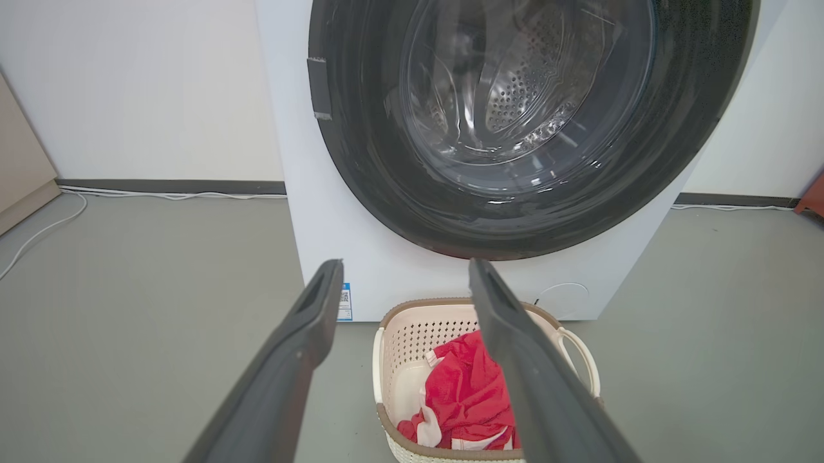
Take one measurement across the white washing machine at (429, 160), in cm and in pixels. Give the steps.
Actual size ≈ 56.6 cm
Opposite edges: (282, 160), (696, 160)
Size in the image = 696 - 282 = 414 px
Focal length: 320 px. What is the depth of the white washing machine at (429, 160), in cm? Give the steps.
Depth = focal length * actual size / size in the image = 320 * 56.6 / 414 = 43.7 cm
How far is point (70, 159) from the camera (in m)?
1.047
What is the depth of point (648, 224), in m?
0.535
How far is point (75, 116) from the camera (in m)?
0.947
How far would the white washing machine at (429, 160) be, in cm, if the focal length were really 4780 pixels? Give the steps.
Depth = focal length * actual size / size in the image = 4780 * 56.6 / 414 = 653.5 cm
